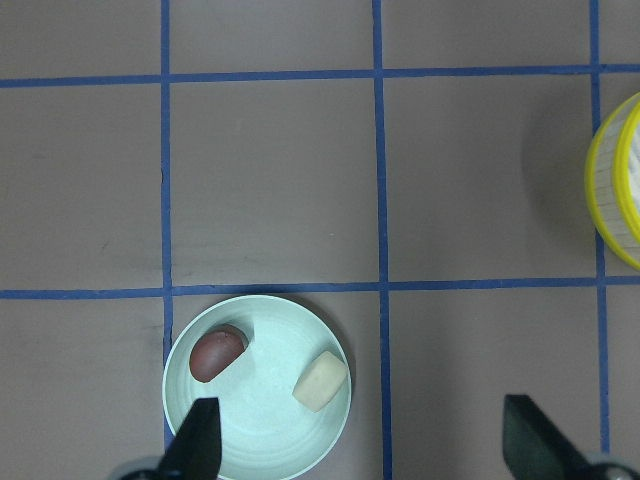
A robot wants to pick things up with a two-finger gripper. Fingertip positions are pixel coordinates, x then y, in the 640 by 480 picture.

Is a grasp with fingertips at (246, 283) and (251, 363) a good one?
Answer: Yes

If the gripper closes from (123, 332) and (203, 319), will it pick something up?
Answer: No

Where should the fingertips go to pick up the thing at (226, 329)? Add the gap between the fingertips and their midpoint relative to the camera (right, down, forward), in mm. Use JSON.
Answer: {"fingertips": [[243, 285], [254, 360]], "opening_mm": 83, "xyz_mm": [-83, 91, 505]}

